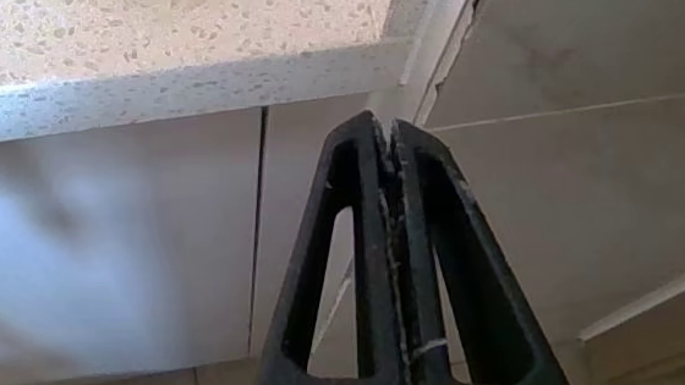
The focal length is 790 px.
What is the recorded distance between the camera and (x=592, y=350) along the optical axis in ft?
4.635

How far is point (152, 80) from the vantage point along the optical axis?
308 mm

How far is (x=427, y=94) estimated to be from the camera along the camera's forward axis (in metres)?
0.345

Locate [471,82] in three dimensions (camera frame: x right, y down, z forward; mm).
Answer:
(55, -47, 337)

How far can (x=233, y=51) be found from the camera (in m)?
0.308

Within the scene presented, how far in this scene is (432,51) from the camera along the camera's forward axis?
12.61 inches

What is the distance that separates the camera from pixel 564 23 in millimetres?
303

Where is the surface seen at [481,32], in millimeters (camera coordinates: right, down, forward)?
(52, -60, 296)

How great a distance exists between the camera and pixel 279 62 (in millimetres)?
316

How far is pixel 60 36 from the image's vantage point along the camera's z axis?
0.304 meters

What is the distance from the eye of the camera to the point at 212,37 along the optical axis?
310 millimetres

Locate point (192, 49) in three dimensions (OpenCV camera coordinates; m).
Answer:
(-0.060, -0.057, 0.307)
